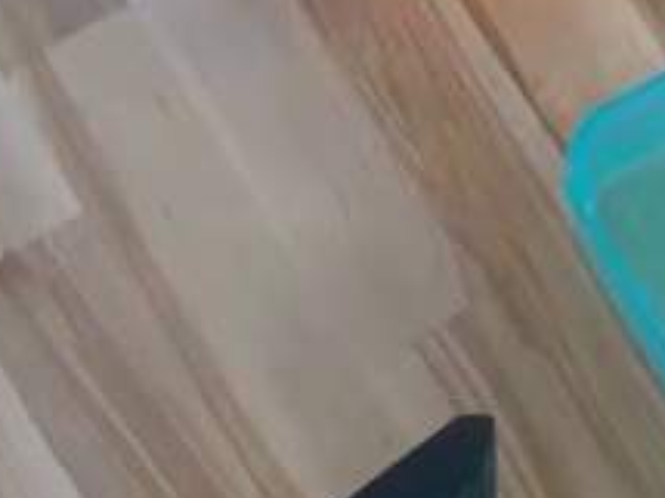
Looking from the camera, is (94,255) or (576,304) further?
(94,255)

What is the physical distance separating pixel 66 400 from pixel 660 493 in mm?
180

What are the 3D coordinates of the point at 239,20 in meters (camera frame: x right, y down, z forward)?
(-0.027, -0.072, 0.333)

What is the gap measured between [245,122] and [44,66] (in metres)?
0.064

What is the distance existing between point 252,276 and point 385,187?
0.160 feet

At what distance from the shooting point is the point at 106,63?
336mm

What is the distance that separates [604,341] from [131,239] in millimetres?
148

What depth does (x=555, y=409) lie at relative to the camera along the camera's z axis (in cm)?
30.0

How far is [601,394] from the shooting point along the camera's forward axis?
298mm

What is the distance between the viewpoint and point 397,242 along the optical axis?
12.38 inches

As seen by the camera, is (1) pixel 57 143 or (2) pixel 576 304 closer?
(2) pixel 576 304

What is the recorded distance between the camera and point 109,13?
1.111ft

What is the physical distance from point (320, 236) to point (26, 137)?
9.4 cm

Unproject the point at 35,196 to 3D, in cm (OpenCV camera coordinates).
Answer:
(-8.7, -1.6, 33.3)

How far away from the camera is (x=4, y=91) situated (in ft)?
1.113

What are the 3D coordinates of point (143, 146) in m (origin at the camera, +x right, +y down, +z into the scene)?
(-0.055, -0.031, 0.330)

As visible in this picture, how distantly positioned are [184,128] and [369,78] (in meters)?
0.059

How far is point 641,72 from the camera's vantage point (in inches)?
12.27

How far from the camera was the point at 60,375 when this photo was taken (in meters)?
0.323

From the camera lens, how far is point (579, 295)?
304mm

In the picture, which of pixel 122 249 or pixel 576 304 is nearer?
pixel 576 304
